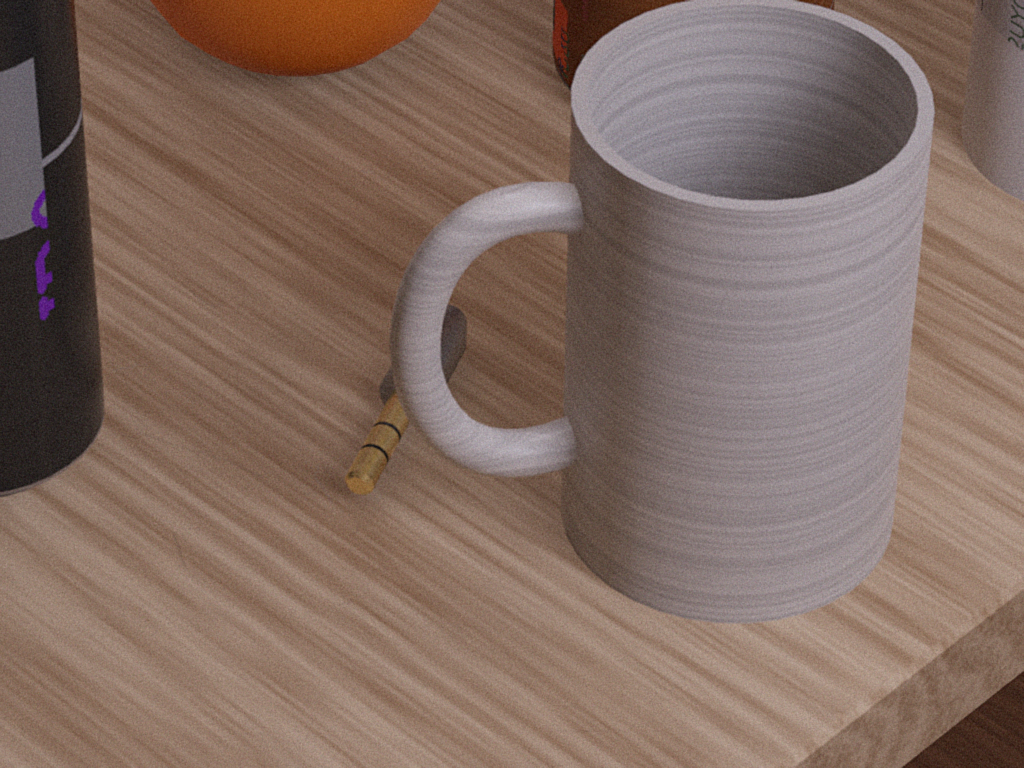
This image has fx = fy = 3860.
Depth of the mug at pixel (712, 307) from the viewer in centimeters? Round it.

Approximately 72 centimeters

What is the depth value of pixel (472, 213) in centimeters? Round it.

Approximately 73 centimeters

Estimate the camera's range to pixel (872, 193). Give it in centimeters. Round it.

Approximately 71 centimeters

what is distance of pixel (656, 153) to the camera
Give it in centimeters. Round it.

Approximately 78 centimeters

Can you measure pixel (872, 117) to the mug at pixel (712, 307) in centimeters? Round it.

Approximately 6 centimeters

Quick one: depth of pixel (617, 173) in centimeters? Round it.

Approximately 72 centimeters

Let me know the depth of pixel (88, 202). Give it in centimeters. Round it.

Approximately 78 centimeters

